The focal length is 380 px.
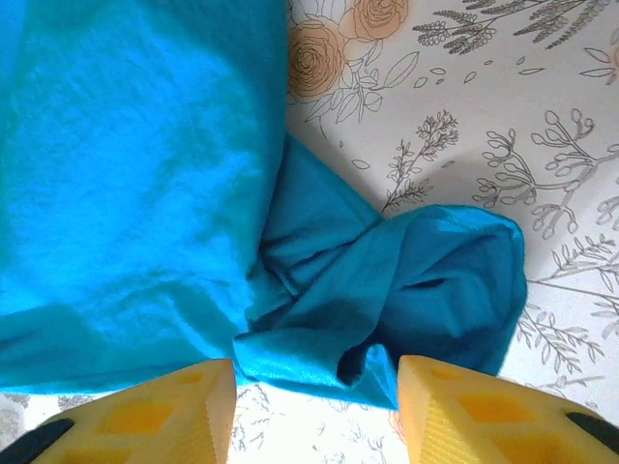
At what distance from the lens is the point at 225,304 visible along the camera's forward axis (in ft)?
0.764

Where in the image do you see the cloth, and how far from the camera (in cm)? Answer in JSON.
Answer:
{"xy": [126, 174], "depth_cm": 22.3}

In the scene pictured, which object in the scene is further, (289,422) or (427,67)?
(289,422)

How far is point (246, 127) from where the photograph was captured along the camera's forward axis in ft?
0.574

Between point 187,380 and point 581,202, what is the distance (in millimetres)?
166

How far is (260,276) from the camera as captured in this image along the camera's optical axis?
0.192m

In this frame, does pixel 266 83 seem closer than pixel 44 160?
Yes

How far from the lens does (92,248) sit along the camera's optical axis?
0.262 m

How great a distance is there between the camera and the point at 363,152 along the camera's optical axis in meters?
0.192

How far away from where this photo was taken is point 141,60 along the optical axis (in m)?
0.183

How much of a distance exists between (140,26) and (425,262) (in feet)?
0.563

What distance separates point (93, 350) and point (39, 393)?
7.9cm

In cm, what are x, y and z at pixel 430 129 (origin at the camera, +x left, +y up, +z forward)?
(-5.6, 4.8, 17.7)

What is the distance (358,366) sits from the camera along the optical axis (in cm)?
17.4

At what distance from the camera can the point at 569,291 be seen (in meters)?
0.164

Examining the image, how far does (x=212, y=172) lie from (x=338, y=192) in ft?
0.214

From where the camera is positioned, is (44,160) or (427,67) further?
(44,160)

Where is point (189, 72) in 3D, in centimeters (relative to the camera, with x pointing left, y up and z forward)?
(5.8, 7.5, 17.6)
